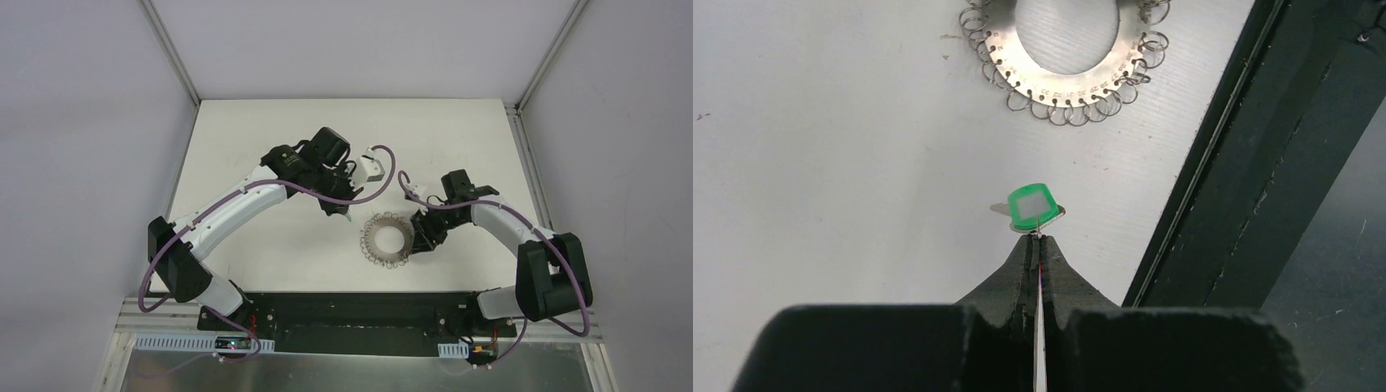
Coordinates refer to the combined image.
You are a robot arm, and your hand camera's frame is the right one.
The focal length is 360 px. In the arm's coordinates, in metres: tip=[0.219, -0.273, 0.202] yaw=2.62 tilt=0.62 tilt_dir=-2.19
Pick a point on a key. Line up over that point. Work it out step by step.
Key: at (1032, 206)
Going straight down, the gripper lands at: (1029, 169)
Gap right in the picture ≈ -0.004 m
Gap up in the picture ≈ 0.011 m, after correcting for the viewing angle (in raw pixels, the point is below the landing spot)
Picture right, in the arm's axes = (cos(yaw), sin(yaw)) = (cos(2.62), sin(2.62)) = (-0.867, 0.498)
Picture up, in the arm's axes = (-sin(yaw), cos(yaw)) = (-0.498, -0.867)
Move = gap right × picture right + gap up × picture up = -0.004 × (-0.867, 0.498) + 0.011 × (-0.498, -0.867) = (-0.002, -0.012) m
Target = tip + move = (0.219, -0.273) + (-0.002, -0.012) = (0.217, -0.285) m
Length of the move = √((-0.002)² + (-0.012)²) = 0.012 m
Lined up to begin with (within 0.02 m)? 0.012 < 0.02, so yes
